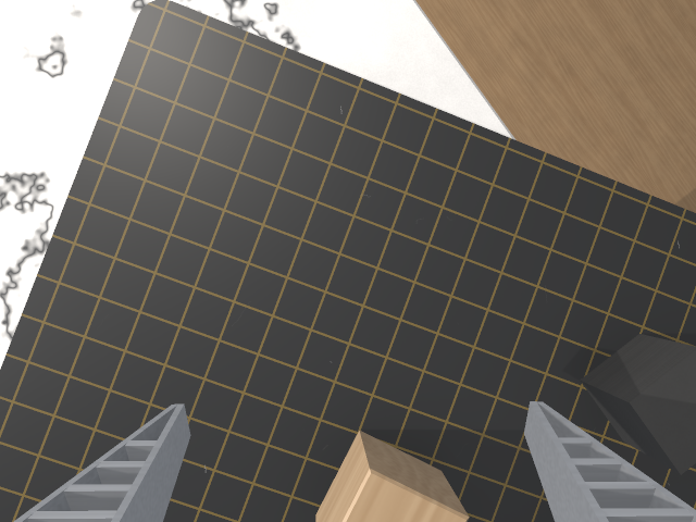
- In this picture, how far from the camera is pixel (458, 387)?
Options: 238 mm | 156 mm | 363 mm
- 238 mm
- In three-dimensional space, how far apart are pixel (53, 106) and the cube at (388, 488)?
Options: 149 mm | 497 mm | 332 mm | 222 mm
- 222 mm
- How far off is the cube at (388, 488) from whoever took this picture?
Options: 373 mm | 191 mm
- 191 mm
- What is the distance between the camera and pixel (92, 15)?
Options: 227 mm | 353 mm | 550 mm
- 227 mm
